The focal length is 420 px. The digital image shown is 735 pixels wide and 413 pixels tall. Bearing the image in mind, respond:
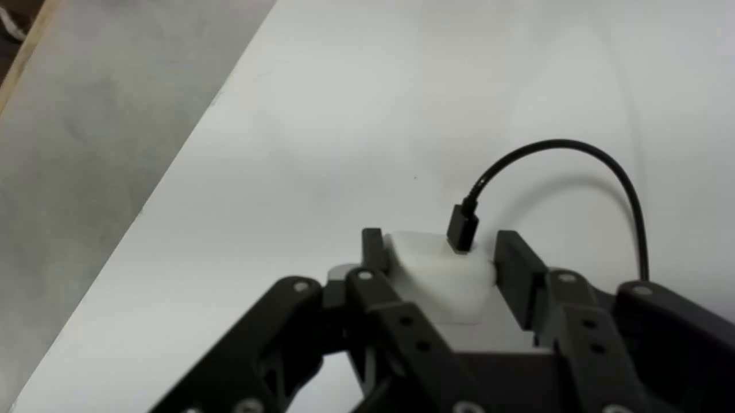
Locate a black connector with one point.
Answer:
(463,228)

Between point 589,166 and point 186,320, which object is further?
point 186,320

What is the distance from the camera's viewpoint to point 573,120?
0.220 m

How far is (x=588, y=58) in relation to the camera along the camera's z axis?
0.213 meters

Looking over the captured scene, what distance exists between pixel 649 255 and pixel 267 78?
232mm

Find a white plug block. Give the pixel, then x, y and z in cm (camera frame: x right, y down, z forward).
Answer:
[441,278], at (2.7, 2.6, 15.6)

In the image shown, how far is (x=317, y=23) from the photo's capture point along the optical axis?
22.8 centimetres

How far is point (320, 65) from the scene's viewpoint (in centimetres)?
23.3

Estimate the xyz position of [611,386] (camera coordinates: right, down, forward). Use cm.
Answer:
(4.3, 3.2, 7.5)

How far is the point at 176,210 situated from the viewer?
0.264 meters

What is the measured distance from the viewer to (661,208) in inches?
8.76

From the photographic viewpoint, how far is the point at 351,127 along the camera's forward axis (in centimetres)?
23.7

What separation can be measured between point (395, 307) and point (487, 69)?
0.534 ft

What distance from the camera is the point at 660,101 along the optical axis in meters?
0.212

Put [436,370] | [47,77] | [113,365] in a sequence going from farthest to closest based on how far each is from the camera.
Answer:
[113,365]
[47,77]
[436,370]

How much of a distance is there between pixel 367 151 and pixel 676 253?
0.176m

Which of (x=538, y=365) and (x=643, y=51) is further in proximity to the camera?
(x=643, y=51)

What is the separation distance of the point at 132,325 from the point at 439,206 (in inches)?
8.68

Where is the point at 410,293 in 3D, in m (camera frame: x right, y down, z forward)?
(0.015, 0.032, 0.155)
